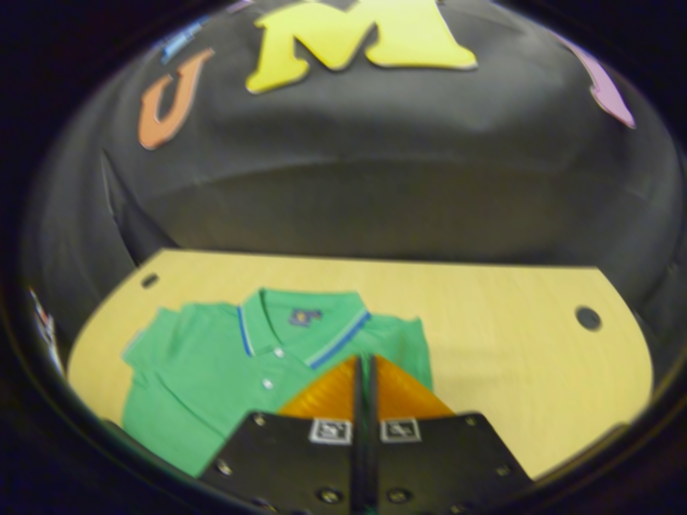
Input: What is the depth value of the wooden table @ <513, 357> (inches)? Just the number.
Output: 7.1
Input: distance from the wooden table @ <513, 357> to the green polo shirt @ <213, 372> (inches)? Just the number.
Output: 13.9
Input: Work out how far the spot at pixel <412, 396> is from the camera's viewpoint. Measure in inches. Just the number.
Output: 3.4
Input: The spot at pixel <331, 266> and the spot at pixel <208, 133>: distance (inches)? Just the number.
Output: 15.2
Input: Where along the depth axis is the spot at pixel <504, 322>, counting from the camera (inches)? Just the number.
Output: 9.0
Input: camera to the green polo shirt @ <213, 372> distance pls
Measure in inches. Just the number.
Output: 8.3
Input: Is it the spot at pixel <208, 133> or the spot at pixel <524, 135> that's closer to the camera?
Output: spot at pixel <524, 135>
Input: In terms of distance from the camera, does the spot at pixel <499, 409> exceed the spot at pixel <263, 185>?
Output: nope
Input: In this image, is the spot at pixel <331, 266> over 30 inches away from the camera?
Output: nope
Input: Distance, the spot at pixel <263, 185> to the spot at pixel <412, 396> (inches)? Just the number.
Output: 15.3
